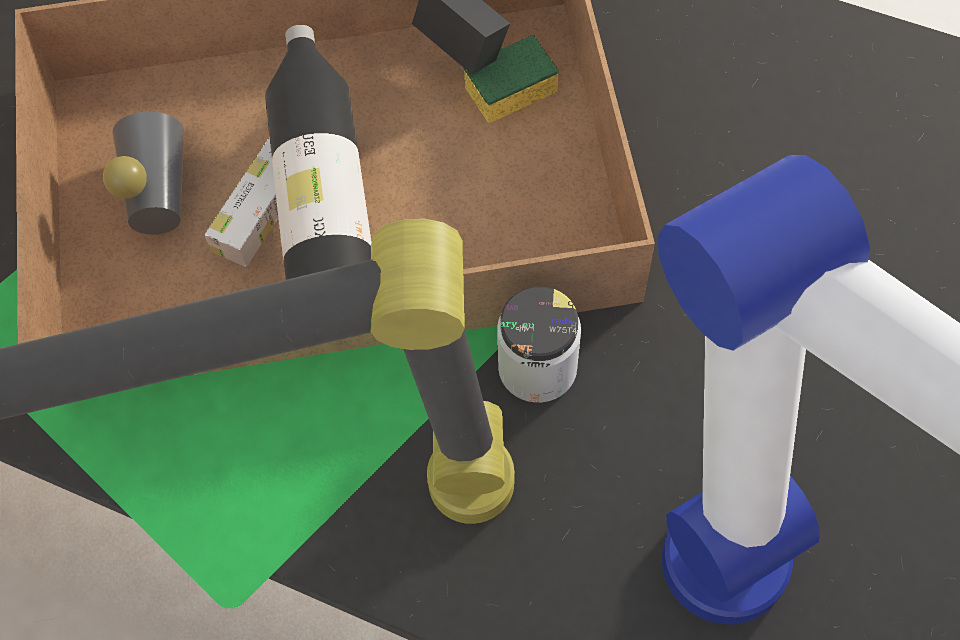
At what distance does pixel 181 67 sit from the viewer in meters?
1.475

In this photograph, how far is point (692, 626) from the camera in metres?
1.181

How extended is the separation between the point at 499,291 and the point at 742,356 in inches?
17.30

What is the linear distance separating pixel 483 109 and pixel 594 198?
0.161 metres

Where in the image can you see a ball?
(124, 177)

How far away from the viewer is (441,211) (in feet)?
4.530

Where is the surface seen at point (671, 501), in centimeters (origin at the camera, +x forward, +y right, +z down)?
(123.4, 18.3, 17.3)

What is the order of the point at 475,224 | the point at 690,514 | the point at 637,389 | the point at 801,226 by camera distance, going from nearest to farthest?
the point at 801,226, the point at 690,514, the point at 637,389, the point at 475,224

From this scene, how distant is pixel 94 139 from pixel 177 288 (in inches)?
8.64

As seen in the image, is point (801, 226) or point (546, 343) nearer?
point (801, 226)

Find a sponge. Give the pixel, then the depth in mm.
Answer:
[513, 79], 1407 mm

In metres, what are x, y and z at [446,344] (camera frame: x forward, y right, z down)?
(0.888, -0.023, 0.017)

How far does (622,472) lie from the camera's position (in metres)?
1.249

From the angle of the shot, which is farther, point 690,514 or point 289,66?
point 289,66

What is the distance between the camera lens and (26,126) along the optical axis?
132.0cm

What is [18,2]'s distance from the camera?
60.17 inches

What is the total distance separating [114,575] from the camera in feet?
6.588

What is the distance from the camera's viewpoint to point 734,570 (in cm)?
106.2

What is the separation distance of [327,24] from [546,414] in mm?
525
